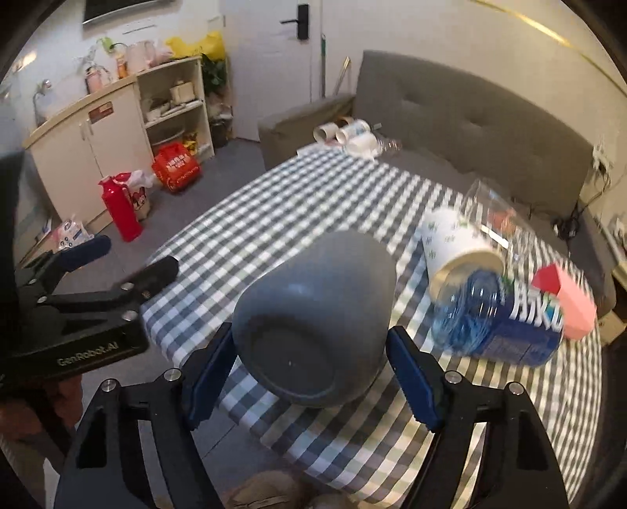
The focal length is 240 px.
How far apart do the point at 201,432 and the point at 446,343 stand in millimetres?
695

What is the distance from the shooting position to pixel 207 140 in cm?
152.2

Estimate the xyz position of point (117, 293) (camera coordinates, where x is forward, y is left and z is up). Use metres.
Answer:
(0.092, 0.100, -0.015)

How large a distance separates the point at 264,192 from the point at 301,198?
2.11 inches

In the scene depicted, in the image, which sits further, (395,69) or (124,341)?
(395,69)

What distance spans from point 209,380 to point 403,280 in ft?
0.623

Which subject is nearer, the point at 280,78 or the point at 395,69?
the point at 395,69

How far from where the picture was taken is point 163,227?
107.1 centimetres

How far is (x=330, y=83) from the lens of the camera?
106.3cm

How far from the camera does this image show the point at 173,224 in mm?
1086

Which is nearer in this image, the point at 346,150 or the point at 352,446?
the point at 352,446

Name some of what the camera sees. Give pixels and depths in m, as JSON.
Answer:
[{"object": "grey cup", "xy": [318, 325], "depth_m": 0.081}, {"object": "paper cup", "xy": [459, 251], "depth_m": 0.159}, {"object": "checked table", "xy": [274, 204], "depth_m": 0.290}]

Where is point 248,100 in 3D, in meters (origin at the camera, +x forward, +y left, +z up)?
(1.481, 0.491, 1.226)

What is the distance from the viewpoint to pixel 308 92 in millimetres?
1202

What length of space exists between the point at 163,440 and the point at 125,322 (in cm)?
6.1

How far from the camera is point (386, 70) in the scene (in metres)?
0.803

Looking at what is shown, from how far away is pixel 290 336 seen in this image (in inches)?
3.37

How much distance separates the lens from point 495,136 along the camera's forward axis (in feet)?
2.229
